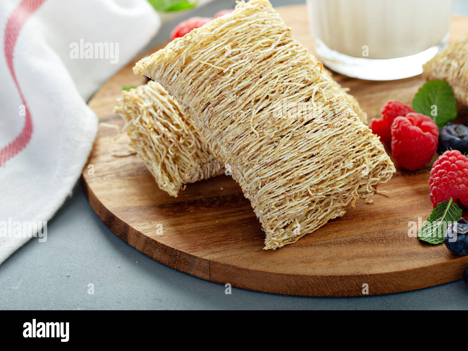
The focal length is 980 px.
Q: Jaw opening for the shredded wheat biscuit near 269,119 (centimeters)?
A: About 5.0 cm.
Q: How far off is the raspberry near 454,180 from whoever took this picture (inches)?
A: It's about 14.3 in away.
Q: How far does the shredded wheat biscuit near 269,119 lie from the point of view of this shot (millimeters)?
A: 360 mm from the camera.
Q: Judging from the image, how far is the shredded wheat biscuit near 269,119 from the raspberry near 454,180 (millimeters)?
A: Roughly 72 mm.
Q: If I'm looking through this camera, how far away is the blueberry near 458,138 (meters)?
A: Maybe 0.392 m.
